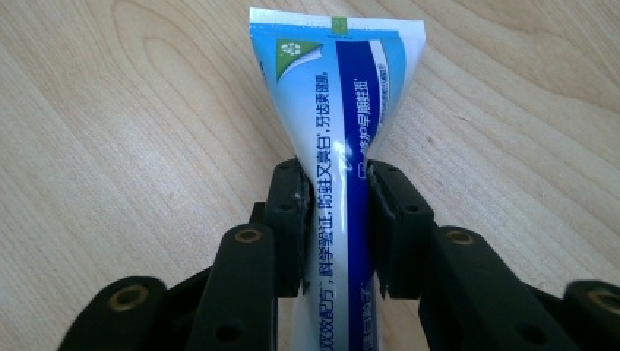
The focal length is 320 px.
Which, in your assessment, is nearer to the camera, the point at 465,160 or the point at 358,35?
the point at 358,35

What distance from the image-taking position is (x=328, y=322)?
77 mm

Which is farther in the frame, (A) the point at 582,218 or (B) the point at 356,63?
(A) the point at 582,218

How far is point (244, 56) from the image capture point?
129mm

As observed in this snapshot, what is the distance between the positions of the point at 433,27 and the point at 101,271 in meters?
0.163

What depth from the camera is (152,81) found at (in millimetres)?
128

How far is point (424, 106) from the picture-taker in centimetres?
12.7

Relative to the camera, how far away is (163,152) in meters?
0.125

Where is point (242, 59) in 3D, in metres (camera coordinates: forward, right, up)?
(0.129, -0.027, 0.047)

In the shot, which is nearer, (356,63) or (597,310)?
(597,310)

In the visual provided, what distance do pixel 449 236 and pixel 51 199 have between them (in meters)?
0.141

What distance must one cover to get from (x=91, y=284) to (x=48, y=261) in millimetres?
19

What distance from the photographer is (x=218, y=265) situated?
0.200 feet

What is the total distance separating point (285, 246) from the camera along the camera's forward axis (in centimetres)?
7.6

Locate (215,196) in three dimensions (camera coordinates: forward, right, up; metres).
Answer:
(0.123, -0.036, -0.008)

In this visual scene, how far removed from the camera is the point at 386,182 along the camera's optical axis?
0.278 ft
